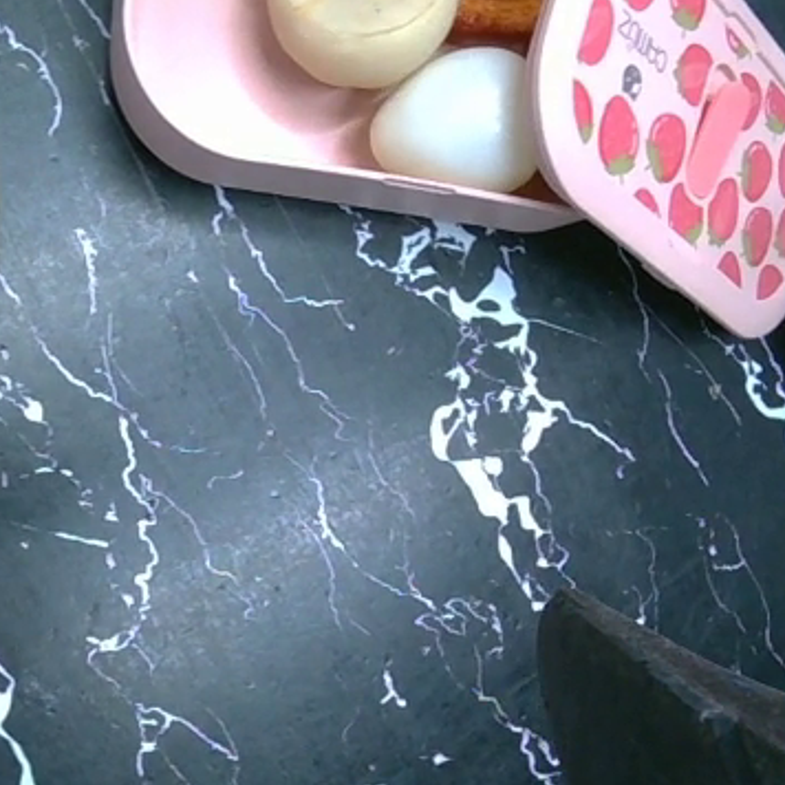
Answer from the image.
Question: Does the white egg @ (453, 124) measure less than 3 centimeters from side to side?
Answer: no

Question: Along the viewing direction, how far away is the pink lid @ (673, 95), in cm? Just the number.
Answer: 31.5

